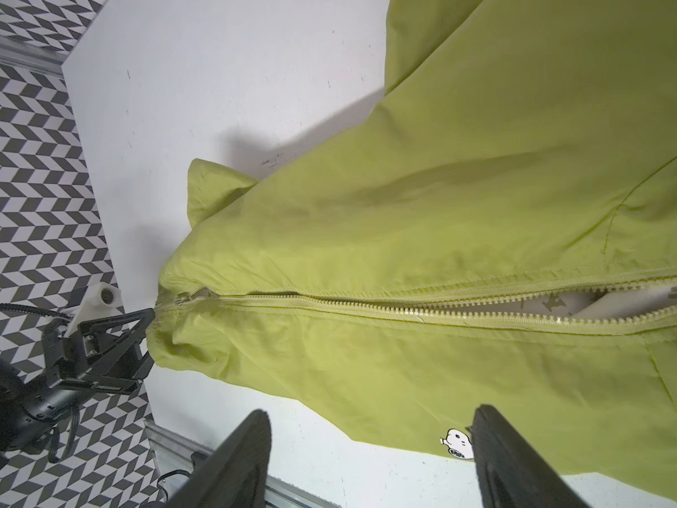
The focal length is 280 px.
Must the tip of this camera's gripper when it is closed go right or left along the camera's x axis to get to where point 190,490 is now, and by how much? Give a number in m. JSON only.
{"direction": "left", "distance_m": 0.037}

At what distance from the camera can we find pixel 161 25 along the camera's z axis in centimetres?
43.8

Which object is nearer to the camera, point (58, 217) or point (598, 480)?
point (598, 480)

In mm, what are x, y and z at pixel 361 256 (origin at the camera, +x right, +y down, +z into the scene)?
(19, 2, 212)

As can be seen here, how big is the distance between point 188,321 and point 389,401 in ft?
0.816

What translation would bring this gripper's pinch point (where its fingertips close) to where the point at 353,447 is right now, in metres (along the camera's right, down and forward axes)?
(0.015, 0.170, 0.251)

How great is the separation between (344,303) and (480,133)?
0.507 feet

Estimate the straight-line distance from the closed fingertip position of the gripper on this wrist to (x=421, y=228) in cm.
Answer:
12.8

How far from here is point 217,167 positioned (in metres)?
0.329

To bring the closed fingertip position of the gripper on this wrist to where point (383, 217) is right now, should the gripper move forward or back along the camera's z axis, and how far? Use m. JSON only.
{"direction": "forward", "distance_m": 0.109}

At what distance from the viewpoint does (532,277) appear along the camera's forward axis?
172 millimetres

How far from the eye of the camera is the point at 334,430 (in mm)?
355

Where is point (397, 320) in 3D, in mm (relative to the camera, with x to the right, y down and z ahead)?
(48, 49, 221)

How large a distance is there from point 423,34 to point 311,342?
0.253 metres

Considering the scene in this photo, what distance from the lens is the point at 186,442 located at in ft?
1.958

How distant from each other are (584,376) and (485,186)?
0.124 meters

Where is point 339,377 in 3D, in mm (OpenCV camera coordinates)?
(3, 109, 266)

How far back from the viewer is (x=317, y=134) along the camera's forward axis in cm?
28.9

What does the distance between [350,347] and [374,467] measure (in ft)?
0.606

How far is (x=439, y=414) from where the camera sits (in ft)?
0.737

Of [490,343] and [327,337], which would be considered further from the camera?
[327,337]

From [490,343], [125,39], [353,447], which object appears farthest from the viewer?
[125,39]

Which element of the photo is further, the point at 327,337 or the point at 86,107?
the point at 86,107

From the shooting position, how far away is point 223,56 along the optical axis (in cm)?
36.5

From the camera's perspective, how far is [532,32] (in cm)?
16.7

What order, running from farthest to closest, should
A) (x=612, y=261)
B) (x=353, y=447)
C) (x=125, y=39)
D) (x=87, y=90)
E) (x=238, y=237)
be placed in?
(x=87, y=90) → (x=125, y=39) → (x=353, y=447) → (x=238, y=237) → (x=612, y=261)

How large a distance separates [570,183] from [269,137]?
28.5 centimetres
